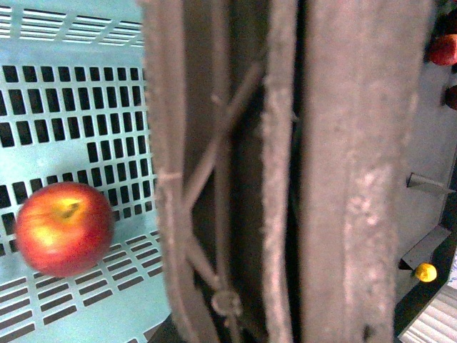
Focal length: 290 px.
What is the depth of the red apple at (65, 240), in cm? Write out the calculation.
Physical size ≈ 8.1 cm
Edge pixels: (58, 183), (70, 276)
Size in the image = √((70 − 58)² + (276 − 183)²) = 94 px
Depth = focal length × physical size ÷ size in the image = 290 × 8.1 ÷ 94 = 25.0 cm
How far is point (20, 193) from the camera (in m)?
0.26
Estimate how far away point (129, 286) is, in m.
0.25
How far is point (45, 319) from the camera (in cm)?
21.1
